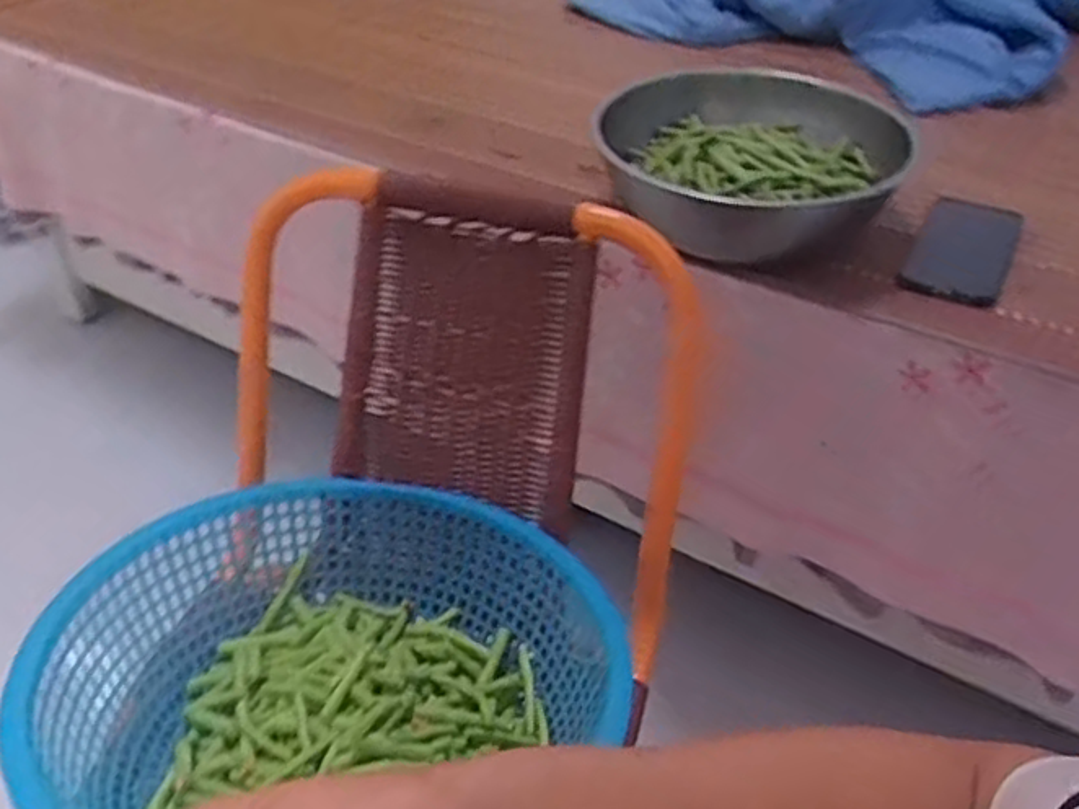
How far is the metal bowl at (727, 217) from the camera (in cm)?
83.4
